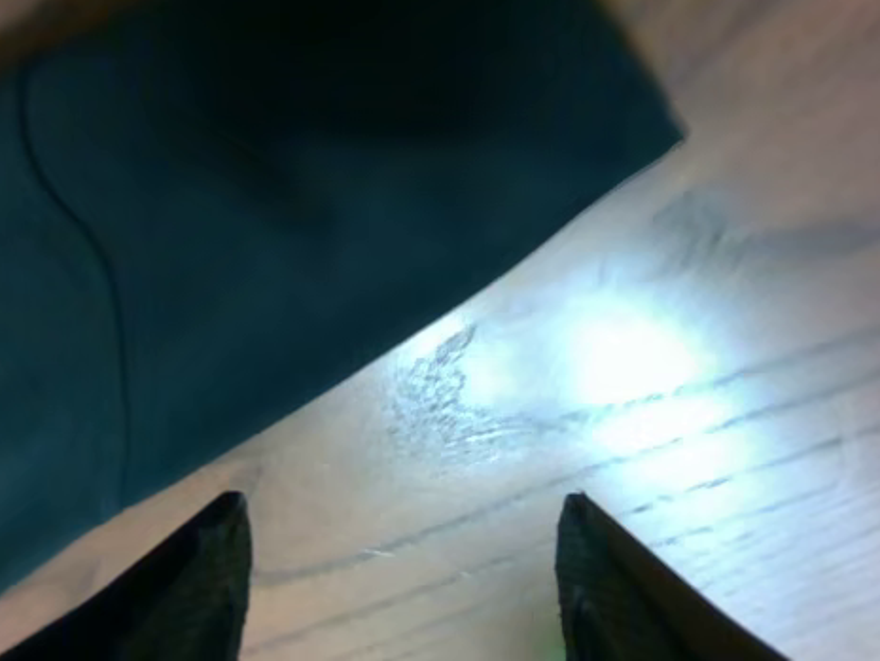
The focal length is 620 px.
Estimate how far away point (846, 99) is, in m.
0.115
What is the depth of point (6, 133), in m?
0.133
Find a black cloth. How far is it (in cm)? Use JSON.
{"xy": [131, 250], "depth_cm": 14.6}
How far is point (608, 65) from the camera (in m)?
0.117
